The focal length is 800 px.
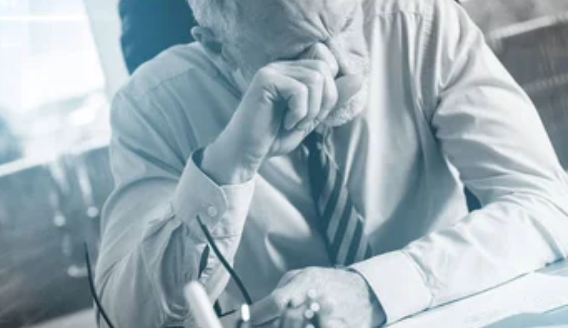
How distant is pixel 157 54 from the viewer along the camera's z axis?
117 centimetres

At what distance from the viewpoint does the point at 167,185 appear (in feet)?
3.63

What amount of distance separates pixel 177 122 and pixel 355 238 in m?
0.30

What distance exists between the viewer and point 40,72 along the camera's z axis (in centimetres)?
120

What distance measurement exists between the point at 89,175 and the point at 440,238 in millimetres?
508

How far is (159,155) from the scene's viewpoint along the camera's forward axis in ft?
3.72

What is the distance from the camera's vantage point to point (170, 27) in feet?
3.84

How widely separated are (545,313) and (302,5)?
0.52 metres

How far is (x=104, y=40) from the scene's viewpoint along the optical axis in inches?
46.9

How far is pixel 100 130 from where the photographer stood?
1175mm

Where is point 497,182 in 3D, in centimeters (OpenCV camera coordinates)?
(30, 3, 114)

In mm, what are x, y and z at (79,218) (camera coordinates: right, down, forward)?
(-293, 79, 1152)

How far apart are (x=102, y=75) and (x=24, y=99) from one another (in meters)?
0.12

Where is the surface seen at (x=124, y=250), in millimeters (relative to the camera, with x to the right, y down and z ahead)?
(-221, 120, 1109)

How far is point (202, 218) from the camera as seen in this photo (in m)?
1.07

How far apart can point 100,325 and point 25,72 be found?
39 cm

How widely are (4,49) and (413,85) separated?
1.99 feet

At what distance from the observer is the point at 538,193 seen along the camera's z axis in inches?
44.7
